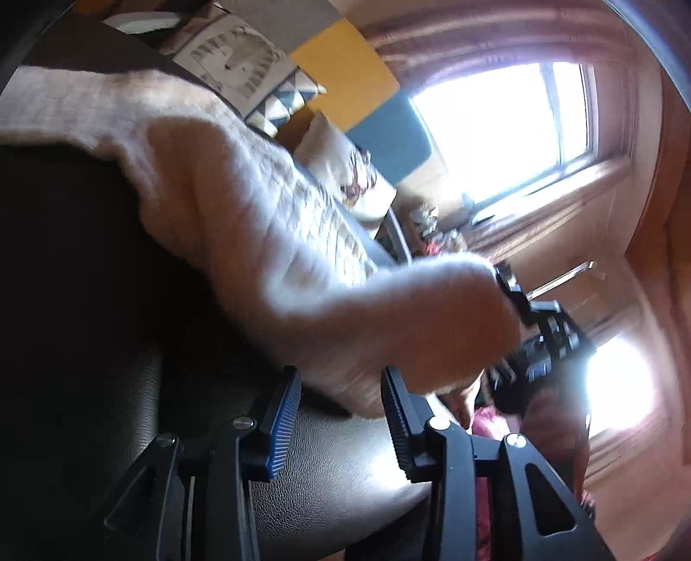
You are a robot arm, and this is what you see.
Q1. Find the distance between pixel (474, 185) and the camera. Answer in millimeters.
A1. 1553

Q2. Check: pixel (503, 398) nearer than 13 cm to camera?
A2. no

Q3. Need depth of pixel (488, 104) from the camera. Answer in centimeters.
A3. 103.6

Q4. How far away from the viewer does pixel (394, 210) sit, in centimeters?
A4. 152.2

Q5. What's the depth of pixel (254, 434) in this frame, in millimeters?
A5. 70

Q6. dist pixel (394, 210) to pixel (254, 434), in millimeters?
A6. 1606

